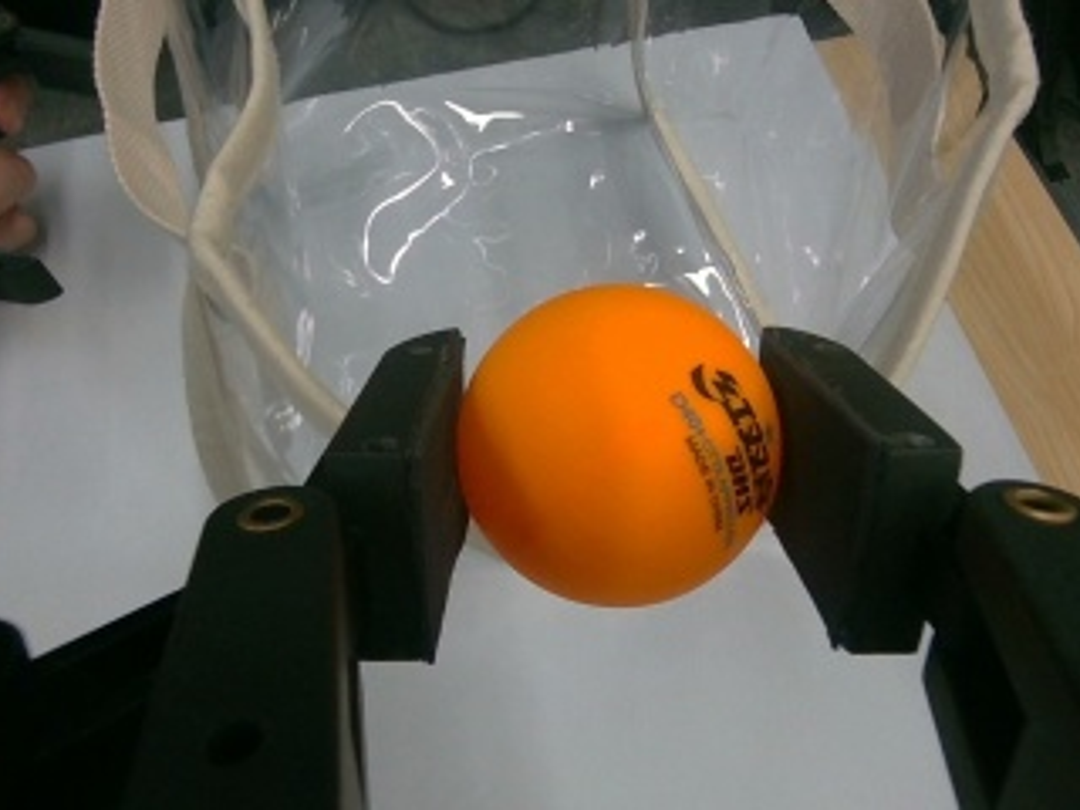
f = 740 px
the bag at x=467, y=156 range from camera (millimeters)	392
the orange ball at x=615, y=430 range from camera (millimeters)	86
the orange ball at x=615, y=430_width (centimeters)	4.0
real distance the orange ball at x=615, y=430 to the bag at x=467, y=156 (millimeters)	339
